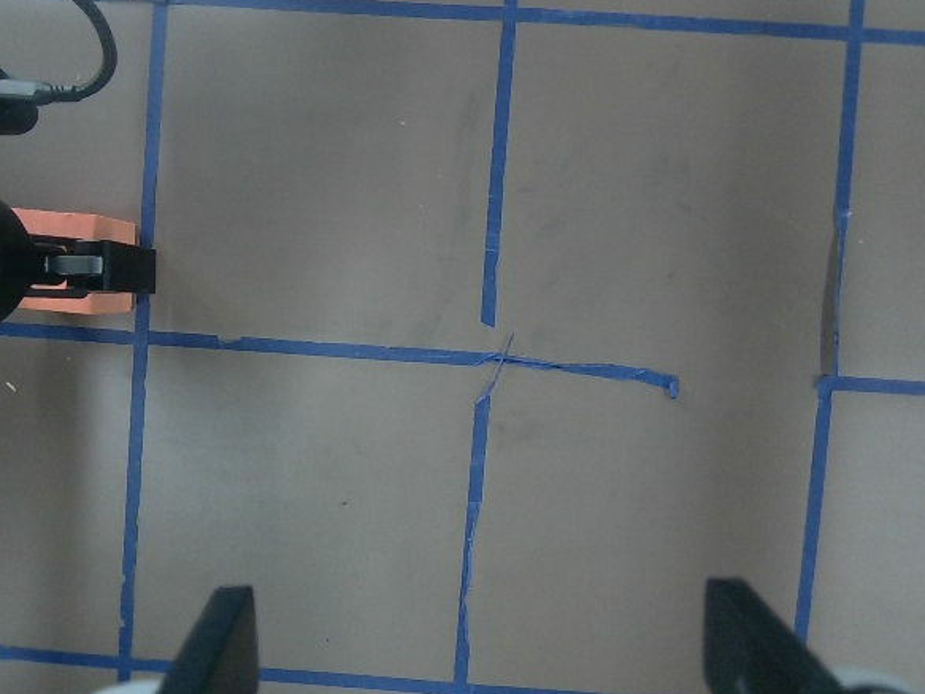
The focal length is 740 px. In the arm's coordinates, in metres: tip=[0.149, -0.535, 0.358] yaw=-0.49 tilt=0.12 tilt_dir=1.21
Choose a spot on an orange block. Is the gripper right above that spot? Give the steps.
Orange block: pixel (42, 221)
Spot straight below the gripper: (451, 425)
Gap right in the picture ≈ -0.252 m
Gap up in the picture ≈ 0.139 m
Picture right, in the arm's axes = (cos(yaw), sin(yaw)) = (cos(-0.49), sin(-0.49)) = (0.882, -0.471)
Picture up, in the arm's axes = (-sin(yaw), cos(yaw)) = (0.471, 0.882)
Move = gap right × picture right + gap up × picture up = -0.252 × (0.882, -0.471) + 0.139 × (0.471, 0.882) = (-0.157, 0.241) m
Target = tip + move = (0.149, -0.535) + (-0.157, 0.241) = (-0.008, -0.294) m
Distance to move = √((-0.157)² + 0.241²) = 0.288 m
Lined up (within 0.02 m)? 0.288 ≥ 0.02, so no
